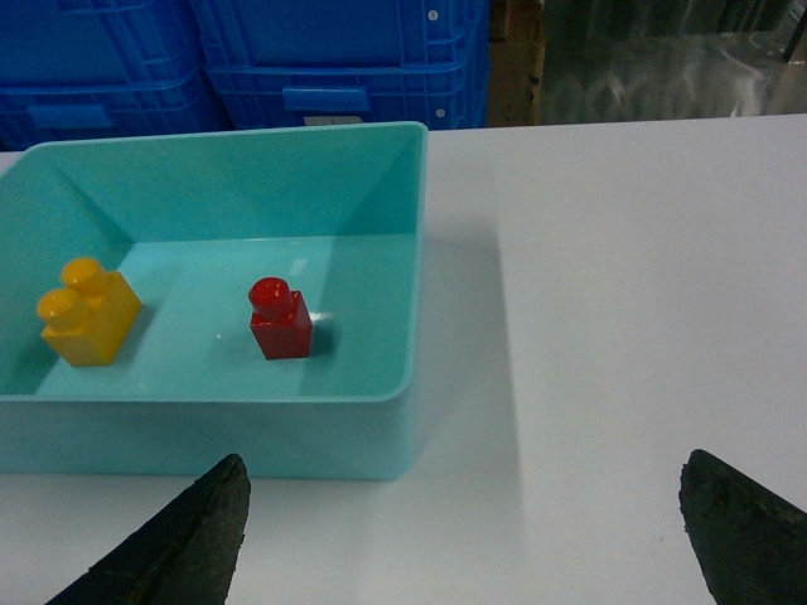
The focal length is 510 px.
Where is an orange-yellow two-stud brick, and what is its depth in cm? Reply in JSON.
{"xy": [87, 311], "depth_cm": 34.4}
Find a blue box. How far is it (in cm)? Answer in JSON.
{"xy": [380, 417], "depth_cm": 22.7}
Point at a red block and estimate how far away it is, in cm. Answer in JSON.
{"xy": [279, 322], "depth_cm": 33.1}
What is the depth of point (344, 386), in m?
0.332
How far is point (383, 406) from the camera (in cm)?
21.7
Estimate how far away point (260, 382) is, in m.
0.339
